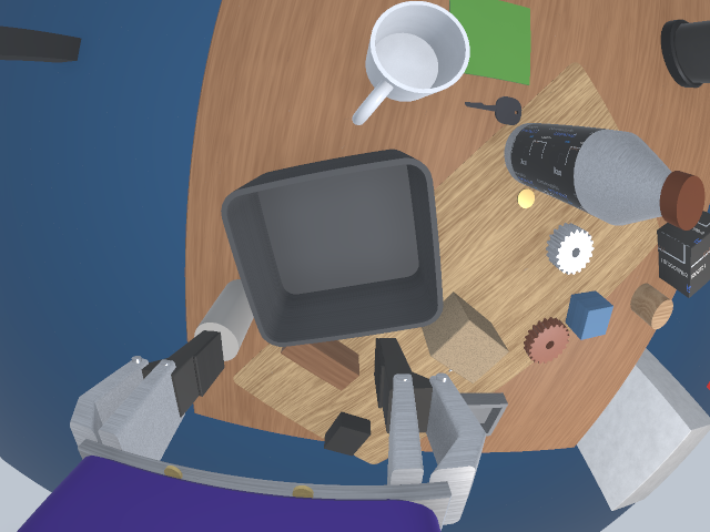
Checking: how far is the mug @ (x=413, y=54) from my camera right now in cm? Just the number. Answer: 25.1
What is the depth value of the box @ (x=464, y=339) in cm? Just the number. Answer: 30.2
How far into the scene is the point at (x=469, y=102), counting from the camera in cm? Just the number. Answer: 26.8
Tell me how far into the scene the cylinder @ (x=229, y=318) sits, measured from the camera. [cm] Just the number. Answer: 27.6
